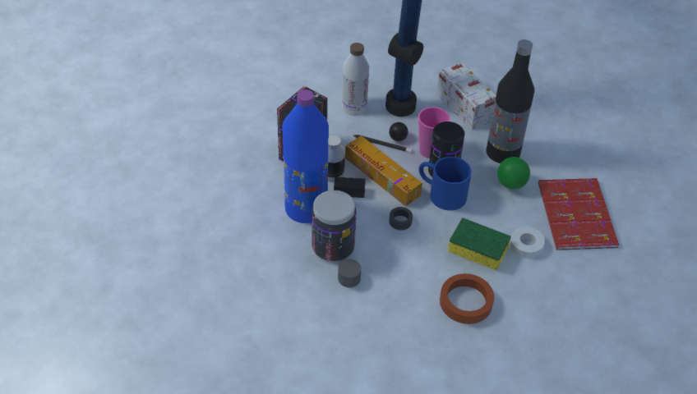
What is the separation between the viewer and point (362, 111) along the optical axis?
2209mm

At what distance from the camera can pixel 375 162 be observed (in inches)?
81.01

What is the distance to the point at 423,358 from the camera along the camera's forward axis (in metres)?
1.780

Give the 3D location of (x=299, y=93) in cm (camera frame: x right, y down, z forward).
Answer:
(-9.0, -19.2, 179.4)

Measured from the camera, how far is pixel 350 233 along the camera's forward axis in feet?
6.170

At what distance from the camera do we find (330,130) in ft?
7.150

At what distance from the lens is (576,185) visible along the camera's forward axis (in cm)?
207.1

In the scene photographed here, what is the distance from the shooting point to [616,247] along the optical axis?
77.53 inches

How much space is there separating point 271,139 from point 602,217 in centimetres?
73.0

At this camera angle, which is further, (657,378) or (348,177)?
(348,177)

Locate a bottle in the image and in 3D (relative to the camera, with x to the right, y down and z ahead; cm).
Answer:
(512,107), at (33.7, -18.3, 200.1)

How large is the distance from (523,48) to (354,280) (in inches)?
22.25

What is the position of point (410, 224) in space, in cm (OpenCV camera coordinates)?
(12.7, 5.6, 198.8)

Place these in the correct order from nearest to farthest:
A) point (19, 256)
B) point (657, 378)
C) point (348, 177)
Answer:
point (657, 378)
point (19, 256)
point (348, 177)

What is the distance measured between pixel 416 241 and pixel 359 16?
74.8 cm

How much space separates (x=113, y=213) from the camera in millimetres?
1995

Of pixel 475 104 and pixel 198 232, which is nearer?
pixel 198 232

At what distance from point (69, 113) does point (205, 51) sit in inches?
14.38
